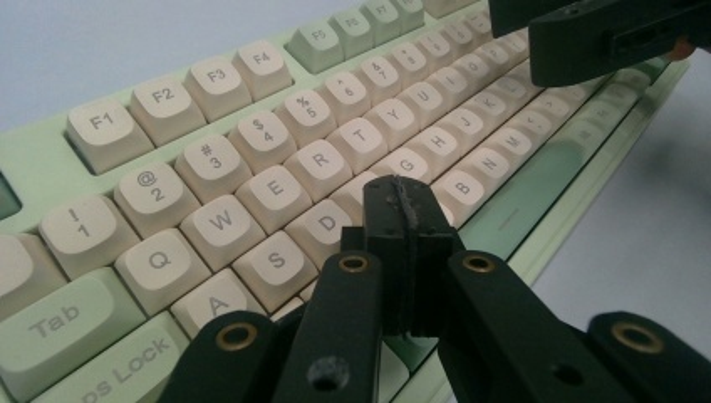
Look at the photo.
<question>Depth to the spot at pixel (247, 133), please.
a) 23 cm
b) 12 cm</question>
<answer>b) 12 cm</answer>
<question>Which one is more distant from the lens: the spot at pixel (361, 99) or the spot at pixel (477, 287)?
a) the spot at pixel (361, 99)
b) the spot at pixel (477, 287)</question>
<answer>a) the spot at pixel (361, 99)</answer>
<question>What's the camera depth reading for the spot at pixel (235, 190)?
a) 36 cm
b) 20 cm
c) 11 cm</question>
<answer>c) 11 cm</answer>
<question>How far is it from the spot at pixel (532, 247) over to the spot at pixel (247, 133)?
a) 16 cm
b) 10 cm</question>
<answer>b) 10 cm</answer>
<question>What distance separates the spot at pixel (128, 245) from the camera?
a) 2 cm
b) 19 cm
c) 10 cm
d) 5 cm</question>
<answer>c) 10 cm</answer>
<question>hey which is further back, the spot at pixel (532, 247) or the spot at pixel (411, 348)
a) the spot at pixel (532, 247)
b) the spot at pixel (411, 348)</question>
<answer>a) the spot at pixel (532, 247)</answer>
